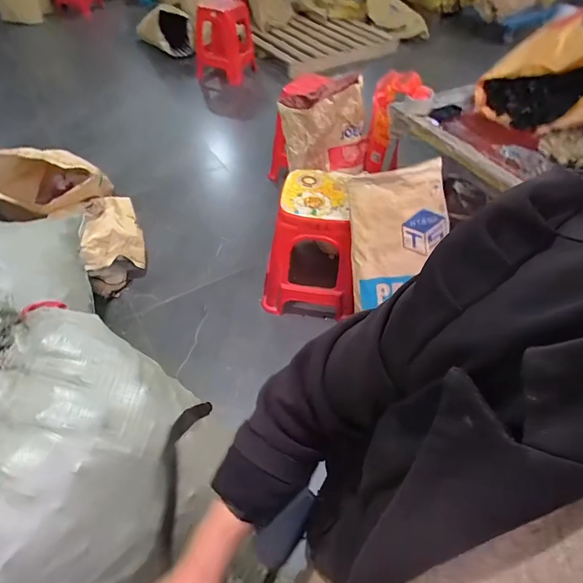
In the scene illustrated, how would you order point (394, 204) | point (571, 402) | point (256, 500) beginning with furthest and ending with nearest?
1. point (394, 204)
2. point (256, 500)
3. point (571, 402)

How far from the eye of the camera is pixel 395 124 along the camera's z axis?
1.374 metres

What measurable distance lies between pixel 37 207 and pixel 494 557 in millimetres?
1836

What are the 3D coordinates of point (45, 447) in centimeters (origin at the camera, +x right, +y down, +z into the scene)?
(-32.8, 20.8, 50.7)

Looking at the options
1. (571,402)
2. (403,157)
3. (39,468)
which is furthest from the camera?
(403,157)

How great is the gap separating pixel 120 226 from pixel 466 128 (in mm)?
1405

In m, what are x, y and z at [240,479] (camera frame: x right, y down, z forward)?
(-0.049, 0.180, 0.365)

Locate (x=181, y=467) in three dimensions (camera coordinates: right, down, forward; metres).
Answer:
(-0.192, 0.308, 0.666)

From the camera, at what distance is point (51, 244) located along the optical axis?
103.2 cm

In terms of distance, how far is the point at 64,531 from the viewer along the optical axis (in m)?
0.506

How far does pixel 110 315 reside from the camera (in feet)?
5.234

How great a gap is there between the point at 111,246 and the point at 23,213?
34.7cm

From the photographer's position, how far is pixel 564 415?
0.476ft

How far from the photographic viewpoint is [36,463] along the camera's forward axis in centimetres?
49.4

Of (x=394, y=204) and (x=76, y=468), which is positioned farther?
(x=394, y=204)

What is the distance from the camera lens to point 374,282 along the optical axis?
1.259 m

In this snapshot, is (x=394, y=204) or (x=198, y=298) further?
(x=198, y=298)

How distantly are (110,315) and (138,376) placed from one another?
1073mm

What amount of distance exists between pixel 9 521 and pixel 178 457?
0.246 metres

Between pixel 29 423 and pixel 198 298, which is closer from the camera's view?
pixel 29 423

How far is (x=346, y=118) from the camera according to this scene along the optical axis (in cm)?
169.2

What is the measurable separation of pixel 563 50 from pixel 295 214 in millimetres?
1143

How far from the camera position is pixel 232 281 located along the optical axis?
174.3 cm
